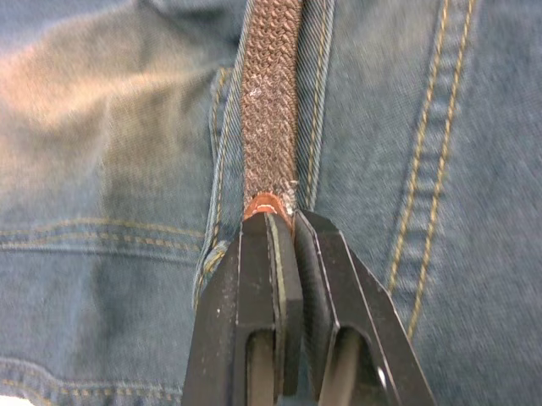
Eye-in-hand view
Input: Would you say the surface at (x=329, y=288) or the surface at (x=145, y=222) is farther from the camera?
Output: The surface at (x=145, y=222).
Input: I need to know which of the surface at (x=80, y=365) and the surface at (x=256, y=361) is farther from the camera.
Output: The surface at (x=80, y=365).
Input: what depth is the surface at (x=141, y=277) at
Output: ~112 millimetres.
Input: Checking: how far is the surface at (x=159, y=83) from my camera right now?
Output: ~127 millimetres.
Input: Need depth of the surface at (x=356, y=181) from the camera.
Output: ~108 millimetres.
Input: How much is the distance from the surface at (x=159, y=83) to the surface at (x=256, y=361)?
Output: ~109 millimetres.
